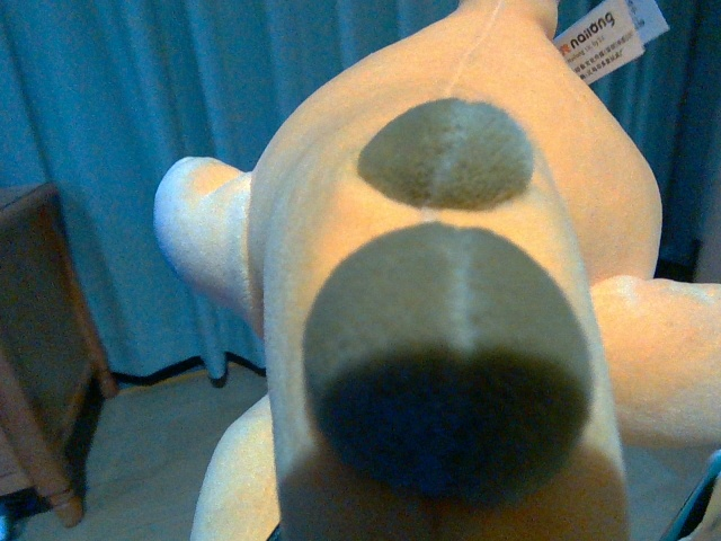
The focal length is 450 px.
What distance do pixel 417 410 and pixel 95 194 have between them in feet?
3.254

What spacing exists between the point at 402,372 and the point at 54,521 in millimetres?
936

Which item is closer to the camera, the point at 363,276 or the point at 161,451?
the point at 363,276

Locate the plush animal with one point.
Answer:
[451, 283]

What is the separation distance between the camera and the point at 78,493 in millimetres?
791

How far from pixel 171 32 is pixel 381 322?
3.163ft

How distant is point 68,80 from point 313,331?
95.8cm

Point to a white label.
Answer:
[604, 40]

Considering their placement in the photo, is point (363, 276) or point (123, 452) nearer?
point (363, 276)

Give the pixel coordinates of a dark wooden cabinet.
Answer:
[35,360]

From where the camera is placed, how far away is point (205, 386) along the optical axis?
3.340 feet

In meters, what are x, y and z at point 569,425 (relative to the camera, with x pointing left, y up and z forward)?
(-0.037, -0.026, 0.078)

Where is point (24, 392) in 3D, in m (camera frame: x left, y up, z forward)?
(0.497, -0.173, 0.656)

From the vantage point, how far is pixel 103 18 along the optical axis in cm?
80.3

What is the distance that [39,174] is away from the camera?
2.762 feet

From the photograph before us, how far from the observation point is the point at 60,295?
0.849 m

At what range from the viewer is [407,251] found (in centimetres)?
8.1

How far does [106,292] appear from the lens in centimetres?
96.2

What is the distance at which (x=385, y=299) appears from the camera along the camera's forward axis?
7.7 cm
